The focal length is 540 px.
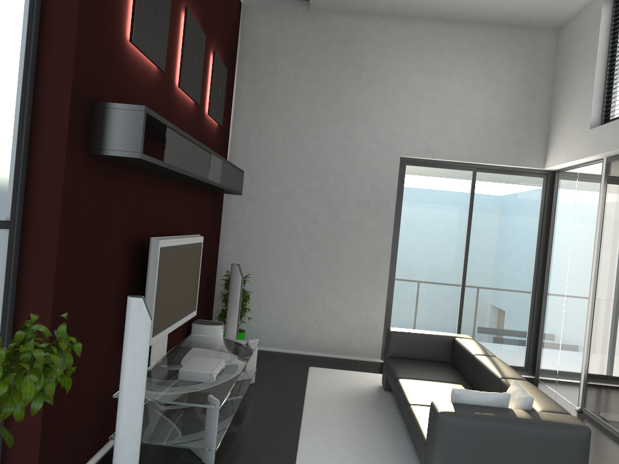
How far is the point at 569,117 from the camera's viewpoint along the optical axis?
20.7 feet

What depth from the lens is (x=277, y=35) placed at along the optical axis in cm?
701

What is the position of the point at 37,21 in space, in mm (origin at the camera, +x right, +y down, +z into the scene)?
(-1413, -1093, 2781)

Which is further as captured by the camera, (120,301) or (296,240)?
(296,240)

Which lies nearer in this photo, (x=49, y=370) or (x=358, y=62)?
(x=49, y=370)

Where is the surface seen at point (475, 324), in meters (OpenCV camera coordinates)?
(2.19, 1.23, 7.08)

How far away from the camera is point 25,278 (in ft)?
9.25

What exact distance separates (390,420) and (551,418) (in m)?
1.85

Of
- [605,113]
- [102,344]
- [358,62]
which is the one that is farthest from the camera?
[358,62]

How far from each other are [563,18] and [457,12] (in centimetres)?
127

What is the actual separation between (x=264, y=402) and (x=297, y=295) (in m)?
2.17

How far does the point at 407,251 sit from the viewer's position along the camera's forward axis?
708 cm

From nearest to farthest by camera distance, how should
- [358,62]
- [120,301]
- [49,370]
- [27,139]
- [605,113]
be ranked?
[49,370] < [27,139] < [120,301] < [605,113] < [358,62]

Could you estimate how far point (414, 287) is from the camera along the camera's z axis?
23.2 ft

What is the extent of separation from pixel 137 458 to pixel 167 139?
2.00m

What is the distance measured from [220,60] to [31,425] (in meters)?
4.24

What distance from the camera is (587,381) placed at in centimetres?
561

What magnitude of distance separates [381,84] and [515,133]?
1.85 m

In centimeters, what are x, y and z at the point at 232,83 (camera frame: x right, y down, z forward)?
(-99, -191, 691)

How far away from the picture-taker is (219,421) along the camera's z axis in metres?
4.08

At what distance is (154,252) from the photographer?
3885 mm

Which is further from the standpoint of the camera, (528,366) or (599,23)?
(528,366)

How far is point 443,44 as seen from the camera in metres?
6.93
